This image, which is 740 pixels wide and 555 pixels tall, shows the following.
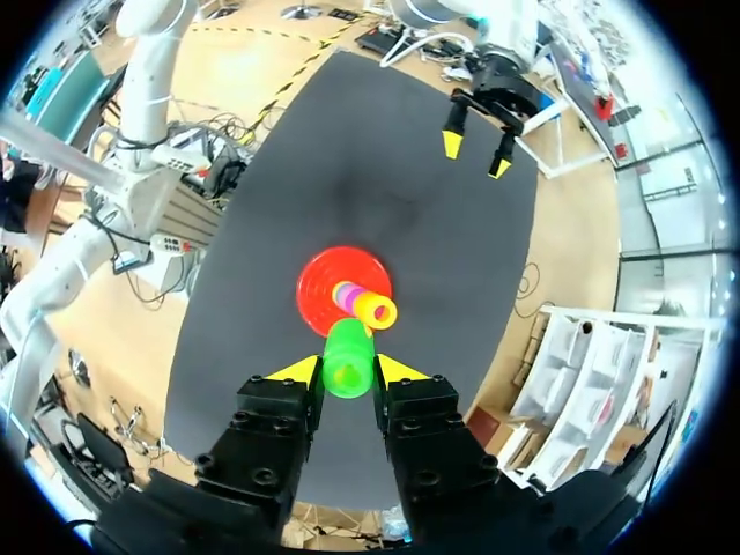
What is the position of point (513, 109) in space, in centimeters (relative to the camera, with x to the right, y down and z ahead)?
(22.7, -23.3, 24.1)

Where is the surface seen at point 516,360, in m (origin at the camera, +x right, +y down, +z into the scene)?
(1.106, 0.624, 1.353)

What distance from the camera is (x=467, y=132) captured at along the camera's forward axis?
49.1 cm

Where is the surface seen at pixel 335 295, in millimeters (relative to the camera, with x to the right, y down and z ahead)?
(-34, 41, 394)

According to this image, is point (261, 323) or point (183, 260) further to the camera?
point (183, 260)

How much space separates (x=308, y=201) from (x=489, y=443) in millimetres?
1620

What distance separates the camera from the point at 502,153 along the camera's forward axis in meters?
0.296

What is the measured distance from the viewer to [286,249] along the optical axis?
17.15 inches

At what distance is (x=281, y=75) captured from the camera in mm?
1144

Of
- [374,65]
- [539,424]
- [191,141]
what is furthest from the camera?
[539,424]

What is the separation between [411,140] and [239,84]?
55.81 inches

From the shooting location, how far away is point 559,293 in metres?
1.407

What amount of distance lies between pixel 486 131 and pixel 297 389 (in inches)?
26.95

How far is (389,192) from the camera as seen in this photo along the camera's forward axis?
18.35 inches

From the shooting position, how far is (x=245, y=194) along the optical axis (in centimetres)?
42.2

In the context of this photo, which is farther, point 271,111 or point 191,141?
point 271,111

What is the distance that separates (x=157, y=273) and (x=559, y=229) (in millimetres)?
2510

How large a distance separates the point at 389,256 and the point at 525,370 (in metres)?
1.637

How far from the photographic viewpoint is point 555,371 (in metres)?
1.178

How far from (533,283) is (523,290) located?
0.123m

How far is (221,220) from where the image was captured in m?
0.414

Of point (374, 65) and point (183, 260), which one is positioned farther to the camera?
point (183, 260)

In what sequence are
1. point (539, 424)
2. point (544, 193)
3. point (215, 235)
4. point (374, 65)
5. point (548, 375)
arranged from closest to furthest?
point (215, 235) < point (374, 65) < point (539, 424) < point (548, 375) < point (544, 193)
